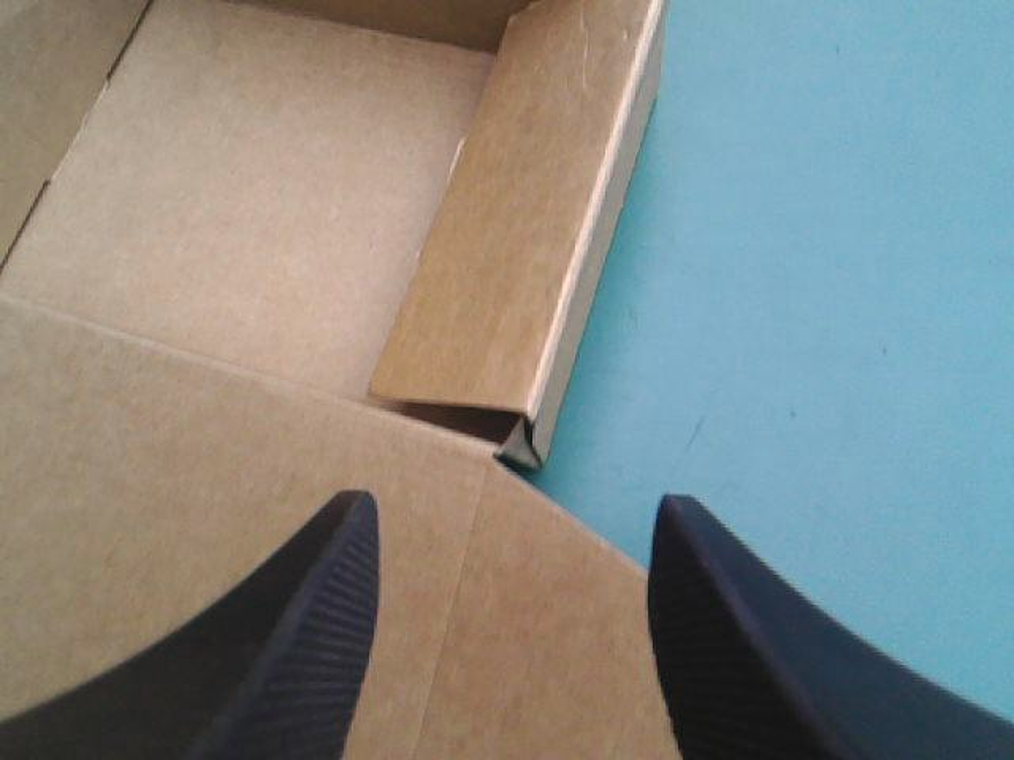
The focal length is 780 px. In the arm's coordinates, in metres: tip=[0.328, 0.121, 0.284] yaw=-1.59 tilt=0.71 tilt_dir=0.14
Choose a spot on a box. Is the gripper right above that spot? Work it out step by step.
Box: pixel (308, 252)
Spot straight below the gripper: (551, 578)
Offset right in the picture ≈ -0.110 m
Offset up in the picture ≈ 0.136 m
Picture right, in the arm's axes = (cos(yaw), sin(yaw)) = (cos(-1.59), sin(-1.59)) = (-0.019, -1.000)
Picture up, in the arm's axes = (-sin(yaw), cos(yaw)) = (1.000, -0.019)
Move = offset right × picture right + offset up × picture up = -0.110 × (-0.019, -1.000) + 0.136 × (1.000, -0.019) = (0.138, 0.107) m
New position = tip + move = (0.328, 0.121) + (0.138, 0.107) = (0.466, 0.228) m
Length of the move = √(0.138² + 0.107²) = 0.175 m
Lined up (within 0.02 m)? 0.175 ≥ 0.02, so no
